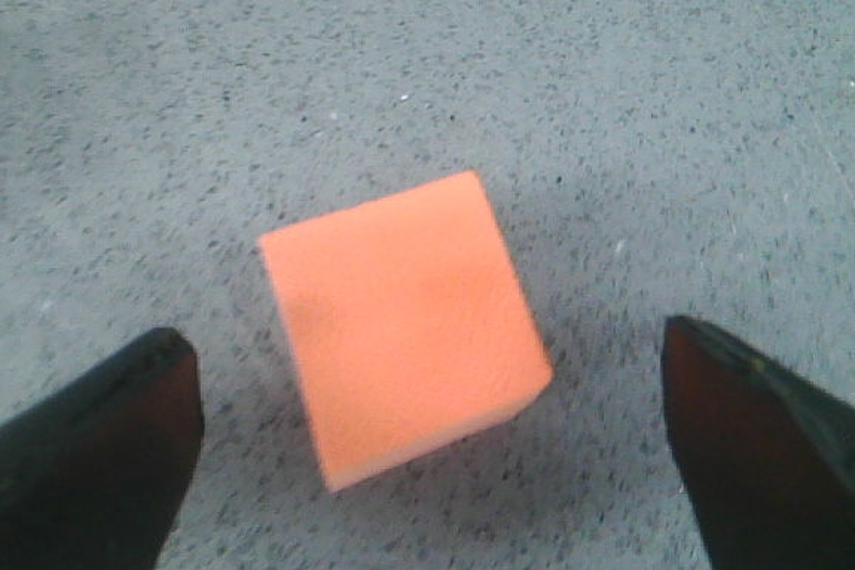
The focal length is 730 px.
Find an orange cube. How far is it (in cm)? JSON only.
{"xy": [418, 348], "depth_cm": 17.3}
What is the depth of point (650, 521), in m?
0.220
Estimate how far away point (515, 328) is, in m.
0.177
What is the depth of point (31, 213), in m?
0.240
